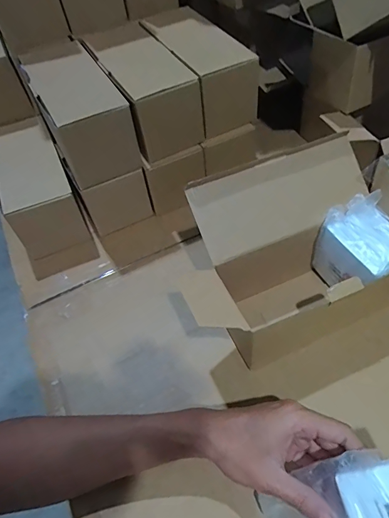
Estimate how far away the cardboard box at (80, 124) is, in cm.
54.1
